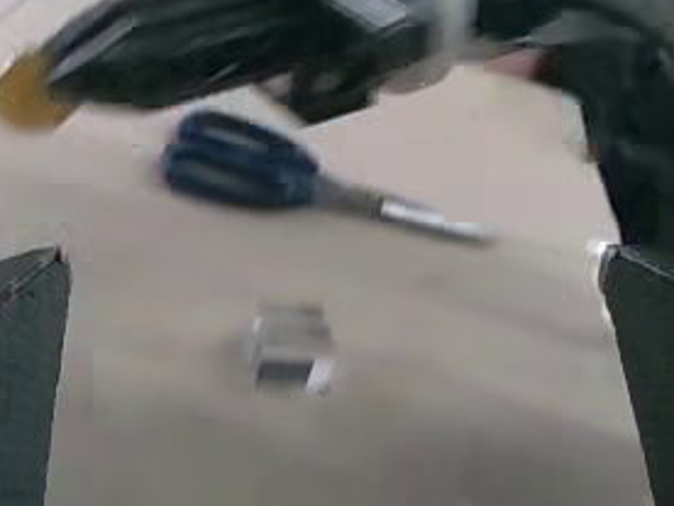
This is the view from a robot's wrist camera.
(1) Is the point at (240, 475) located more distant from the camera compared to the point at (147, 3)?
Solution: Yes
(2) Between the point at (304, 321) and the point at (670, 319), which is at greater depth?
Solution: The point at (304, 321)
(3) Where along the depth axis is the point at (150, 282), counting from the camera? I need it in inches.
Solution: Approximately 15.2 inches
(4) Please report the distance between the lens and the point at (106, 419). I need it in inches.
Solution: Approximately 12.5 inches
(5) Roughly how far is the point at (147, 3) from the point at (240, 475) in the actual scene? I need it in inches.
Solution: Approximately 6.1 inches
(6) what depth is the point at (323, 18) at
I need it in inches.
Solution: Approximately 10.1 inches
